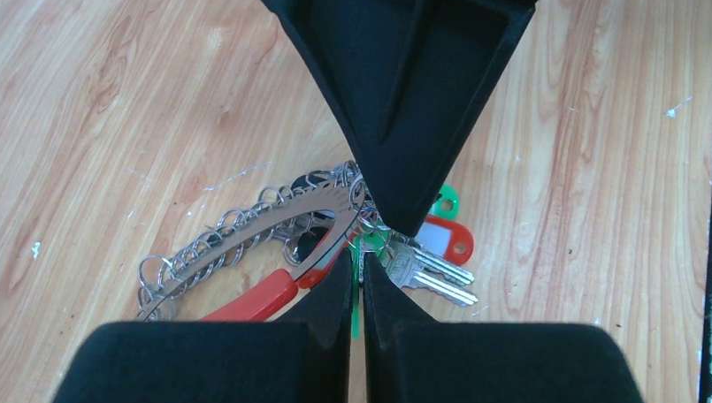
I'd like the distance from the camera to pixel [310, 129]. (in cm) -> 22.7
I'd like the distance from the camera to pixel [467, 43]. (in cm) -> 9.5
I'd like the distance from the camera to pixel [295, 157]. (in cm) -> 22.2
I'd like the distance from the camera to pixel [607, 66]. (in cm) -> 20.0
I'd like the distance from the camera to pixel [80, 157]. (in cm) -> 25.7
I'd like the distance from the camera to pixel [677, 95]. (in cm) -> 18.8
